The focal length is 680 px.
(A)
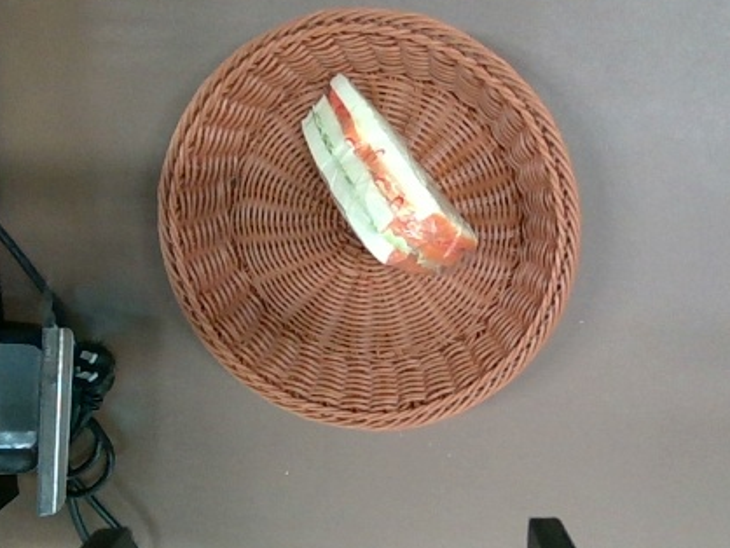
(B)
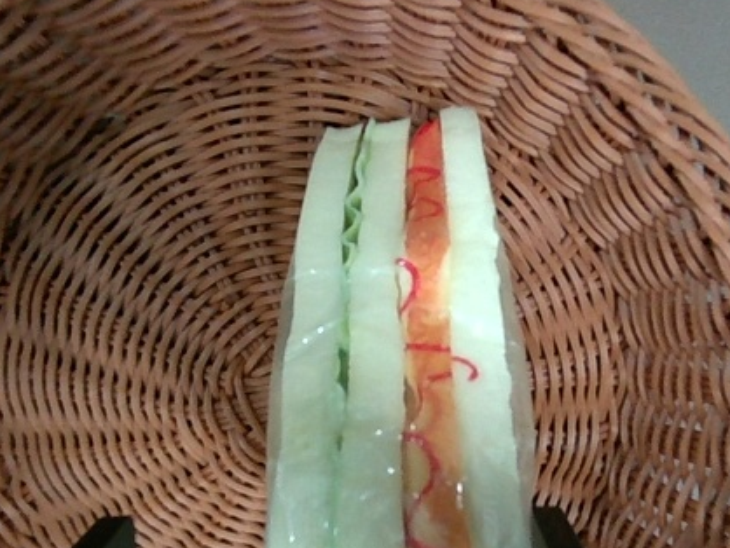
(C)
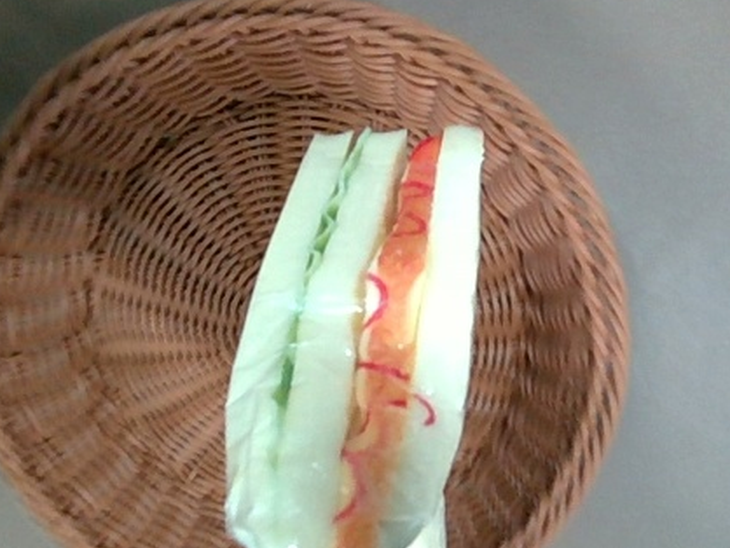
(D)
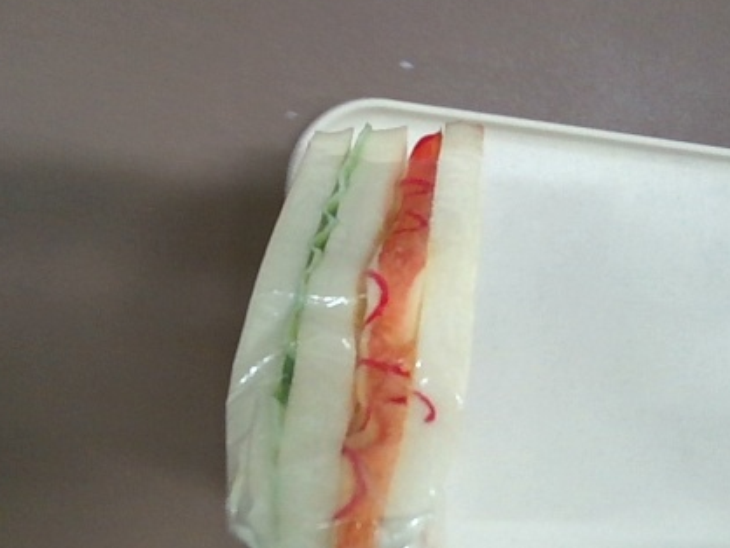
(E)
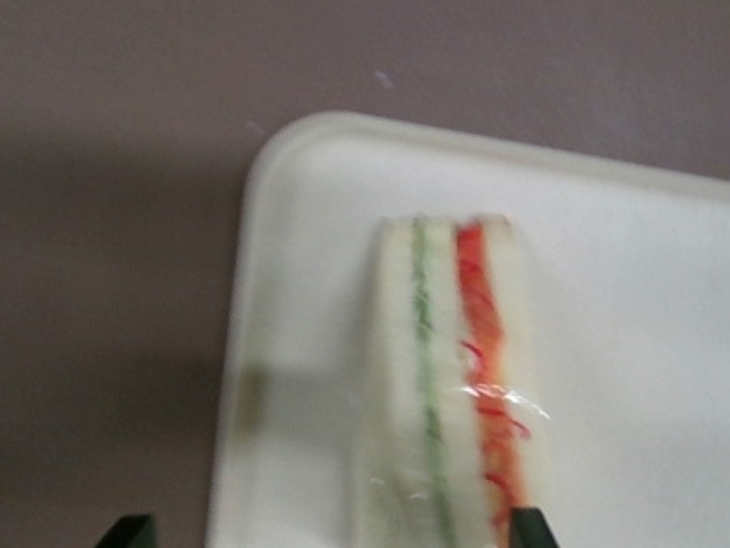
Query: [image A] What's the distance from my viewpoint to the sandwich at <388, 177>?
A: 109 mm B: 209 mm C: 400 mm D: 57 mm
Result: C
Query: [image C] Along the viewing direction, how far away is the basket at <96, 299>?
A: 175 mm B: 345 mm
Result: B
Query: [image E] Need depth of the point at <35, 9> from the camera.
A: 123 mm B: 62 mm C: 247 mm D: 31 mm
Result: C
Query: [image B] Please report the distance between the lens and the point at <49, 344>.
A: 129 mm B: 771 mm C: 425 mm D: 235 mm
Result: D
